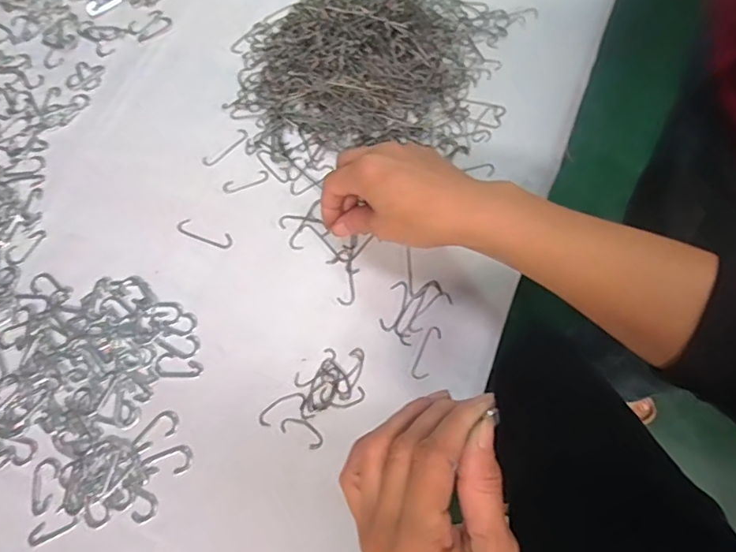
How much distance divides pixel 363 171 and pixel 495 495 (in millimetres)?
206

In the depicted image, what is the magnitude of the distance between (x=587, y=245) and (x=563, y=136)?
193 mm

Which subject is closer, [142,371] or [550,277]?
[550,277]

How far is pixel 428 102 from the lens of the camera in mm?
458

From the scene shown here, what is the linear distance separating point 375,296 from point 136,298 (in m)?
0.19

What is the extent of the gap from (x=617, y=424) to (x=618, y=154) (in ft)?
3.26

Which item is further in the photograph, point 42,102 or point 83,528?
point 42,102

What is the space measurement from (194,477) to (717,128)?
1.699 feet

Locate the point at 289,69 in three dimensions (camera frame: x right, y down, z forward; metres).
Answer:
(-0.070, -0.184, 0.467)

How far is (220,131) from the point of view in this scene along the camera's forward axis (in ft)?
1.52

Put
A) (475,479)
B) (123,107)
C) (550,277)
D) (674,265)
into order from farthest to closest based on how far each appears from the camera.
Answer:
(123,107) > (550,277) > (674,265) > (475,479)

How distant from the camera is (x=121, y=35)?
505 mm

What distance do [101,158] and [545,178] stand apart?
38.4cm

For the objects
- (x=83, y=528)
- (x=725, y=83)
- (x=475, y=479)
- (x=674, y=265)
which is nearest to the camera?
(x=475, y=479)

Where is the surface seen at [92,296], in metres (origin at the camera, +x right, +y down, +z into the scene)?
(-0.219, 0.017, 0.412)

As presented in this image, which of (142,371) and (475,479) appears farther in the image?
(142,371)

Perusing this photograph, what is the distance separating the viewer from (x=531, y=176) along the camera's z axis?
1.415 feet

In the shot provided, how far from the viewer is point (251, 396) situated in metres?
0.38

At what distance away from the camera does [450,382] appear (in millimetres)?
374

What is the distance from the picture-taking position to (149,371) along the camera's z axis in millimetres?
389

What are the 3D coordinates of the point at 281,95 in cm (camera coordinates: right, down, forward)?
(-7.7, -16.0, 46.3)

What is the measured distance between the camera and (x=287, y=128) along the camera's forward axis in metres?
0.46

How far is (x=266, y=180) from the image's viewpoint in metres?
0.44
